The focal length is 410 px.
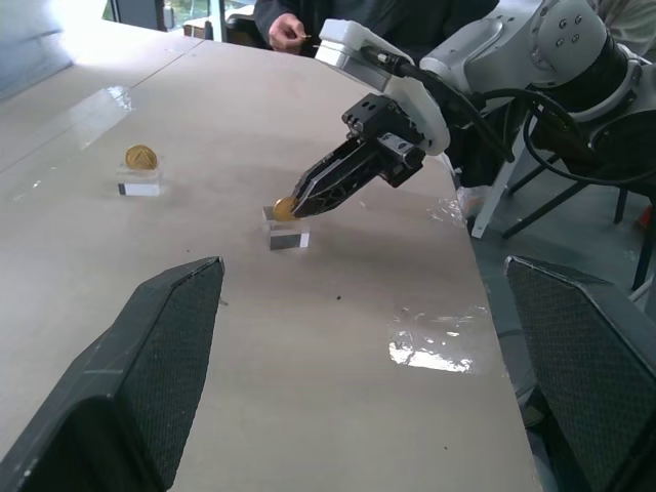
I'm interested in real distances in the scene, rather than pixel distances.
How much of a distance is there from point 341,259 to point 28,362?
0.183m

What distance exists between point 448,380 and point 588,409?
15.5cm

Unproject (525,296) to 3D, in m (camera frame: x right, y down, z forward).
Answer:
(0.046, 0.012, 0.095)

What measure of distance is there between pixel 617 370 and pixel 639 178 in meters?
0.300

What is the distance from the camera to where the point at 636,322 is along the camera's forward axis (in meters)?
0.066

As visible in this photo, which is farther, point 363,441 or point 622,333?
point 363,441

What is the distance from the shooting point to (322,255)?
28.3 centimetres

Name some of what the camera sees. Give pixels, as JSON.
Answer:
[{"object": "small clear plastic holder", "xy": [288, 232]}]

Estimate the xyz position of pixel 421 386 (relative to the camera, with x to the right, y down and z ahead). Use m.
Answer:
(0.049, 0.073, 0.213)

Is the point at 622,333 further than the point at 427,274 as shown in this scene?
No

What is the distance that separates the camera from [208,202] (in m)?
0.316

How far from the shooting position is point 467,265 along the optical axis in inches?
11.63

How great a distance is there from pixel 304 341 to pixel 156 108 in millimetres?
347

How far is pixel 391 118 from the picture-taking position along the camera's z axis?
0.254m

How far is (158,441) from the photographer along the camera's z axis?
0.216ft

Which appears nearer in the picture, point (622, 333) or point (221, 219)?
point (622, 333)

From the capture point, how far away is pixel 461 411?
8.05 inches

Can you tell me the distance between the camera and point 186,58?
23.02 inches
